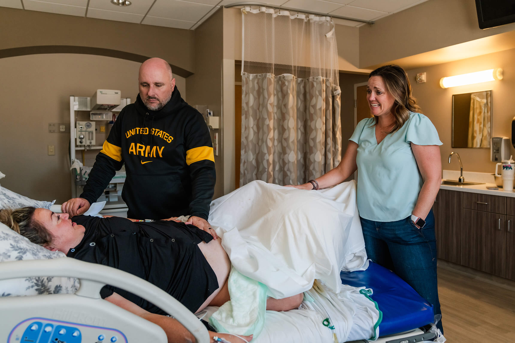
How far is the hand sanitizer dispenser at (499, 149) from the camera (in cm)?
332.0
